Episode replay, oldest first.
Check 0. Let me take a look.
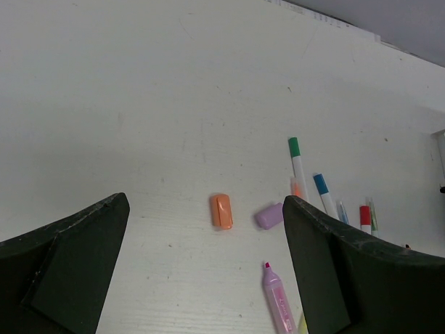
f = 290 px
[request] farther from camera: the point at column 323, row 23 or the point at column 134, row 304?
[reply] the point at column 323, row 23
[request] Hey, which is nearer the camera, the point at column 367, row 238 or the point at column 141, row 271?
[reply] the point at column 367, row 238
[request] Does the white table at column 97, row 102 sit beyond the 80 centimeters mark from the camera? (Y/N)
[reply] N
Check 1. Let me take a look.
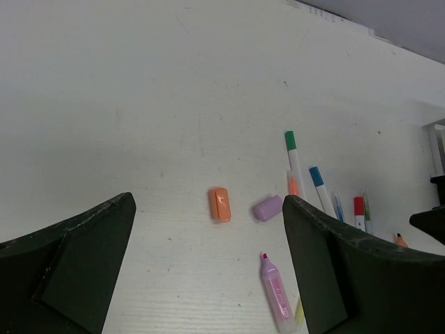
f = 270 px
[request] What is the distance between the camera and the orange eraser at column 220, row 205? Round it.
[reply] 35 centimeters
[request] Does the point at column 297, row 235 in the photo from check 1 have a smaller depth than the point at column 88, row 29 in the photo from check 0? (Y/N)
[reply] Y
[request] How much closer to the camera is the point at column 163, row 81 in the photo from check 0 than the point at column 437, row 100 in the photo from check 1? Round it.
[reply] 19 centimeters
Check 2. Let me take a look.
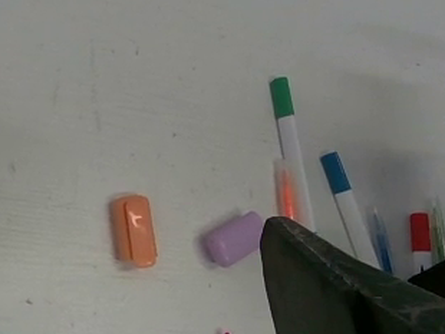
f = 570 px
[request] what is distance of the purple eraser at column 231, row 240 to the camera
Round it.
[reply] 37 centimeters
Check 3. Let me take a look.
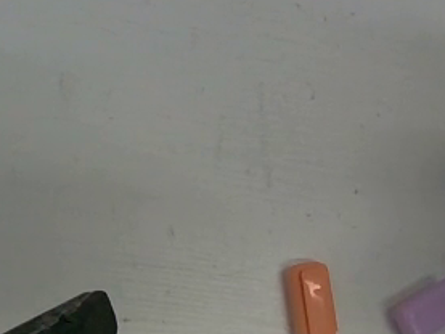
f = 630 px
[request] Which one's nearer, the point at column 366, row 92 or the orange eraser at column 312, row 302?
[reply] the orange eraser at column 312, row 302
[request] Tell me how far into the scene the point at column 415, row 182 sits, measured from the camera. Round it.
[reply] 38 centimeters
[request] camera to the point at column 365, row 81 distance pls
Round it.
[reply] 40 centimeters
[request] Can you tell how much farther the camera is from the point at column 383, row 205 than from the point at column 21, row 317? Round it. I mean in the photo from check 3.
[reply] 6 centimeters
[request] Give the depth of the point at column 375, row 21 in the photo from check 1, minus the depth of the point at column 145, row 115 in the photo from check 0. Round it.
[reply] 20 centimeters
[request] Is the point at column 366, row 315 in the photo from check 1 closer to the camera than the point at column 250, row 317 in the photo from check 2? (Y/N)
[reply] Y
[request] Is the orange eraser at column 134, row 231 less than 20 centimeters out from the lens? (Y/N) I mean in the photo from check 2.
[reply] N
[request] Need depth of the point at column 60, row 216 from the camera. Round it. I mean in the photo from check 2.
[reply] 34 centimeters
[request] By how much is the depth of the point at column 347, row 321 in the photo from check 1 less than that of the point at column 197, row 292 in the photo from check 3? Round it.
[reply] 26 centimeters
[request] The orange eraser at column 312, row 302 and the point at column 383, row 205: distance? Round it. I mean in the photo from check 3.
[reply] 8 centimeters
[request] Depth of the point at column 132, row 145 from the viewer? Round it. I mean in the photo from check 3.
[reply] 35 centimeters
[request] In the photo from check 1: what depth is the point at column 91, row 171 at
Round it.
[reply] 32 centimeters
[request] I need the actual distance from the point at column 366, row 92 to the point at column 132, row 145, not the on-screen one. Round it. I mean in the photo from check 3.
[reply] 15 centimeters
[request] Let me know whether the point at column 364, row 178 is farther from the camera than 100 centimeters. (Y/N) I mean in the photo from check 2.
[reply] N
